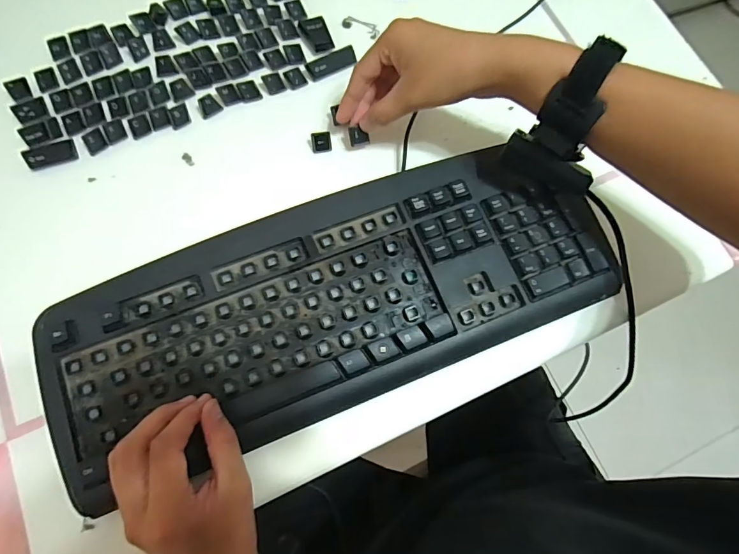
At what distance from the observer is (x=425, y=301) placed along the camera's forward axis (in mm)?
340

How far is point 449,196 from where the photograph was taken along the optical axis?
0.35 m

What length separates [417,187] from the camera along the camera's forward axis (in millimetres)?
355

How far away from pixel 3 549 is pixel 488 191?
1.452 feet

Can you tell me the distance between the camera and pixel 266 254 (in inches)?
13.38

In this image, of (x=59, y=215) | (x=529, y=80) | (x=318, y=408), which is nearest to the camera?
(x=529, y=80)

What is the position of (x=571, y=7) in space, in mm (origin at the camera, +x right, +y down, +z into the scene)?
(215, -287, 448)

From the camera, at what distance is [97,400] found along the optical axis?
30.5 cm

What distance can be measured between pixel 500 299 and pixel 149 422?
0.27 metres

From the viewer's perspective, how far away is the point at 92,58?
1.289ft

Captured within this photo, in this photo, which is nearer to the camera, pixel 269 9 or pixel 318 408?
pixel 318 408

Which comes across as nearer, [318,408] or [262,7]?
[318,408]

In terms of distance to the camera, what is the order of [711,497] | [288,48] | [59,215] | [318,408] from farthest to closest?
[288,48] → [59,215] → [318,408] → [711,497]

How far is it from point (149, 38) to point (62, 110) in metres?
0.11

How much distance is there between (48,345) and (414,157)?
326mm

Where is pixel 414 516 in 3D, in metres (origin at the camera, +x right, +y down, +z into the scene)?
(0.038, 0.202, 0.354)

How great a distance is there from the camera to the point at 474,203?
0.35m

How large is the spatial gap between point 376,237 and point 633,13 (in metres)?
0.38

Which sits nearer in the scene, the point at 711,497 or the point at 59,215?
the point at 711,497

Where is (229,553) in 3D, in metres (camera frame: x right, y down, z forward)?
(-0.086, 0.171, 0.260)

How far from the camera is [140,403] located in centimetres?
30.2

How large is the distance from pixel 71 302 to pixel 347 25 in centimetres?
36.1

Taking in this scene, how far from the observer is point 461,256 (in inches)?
13.68
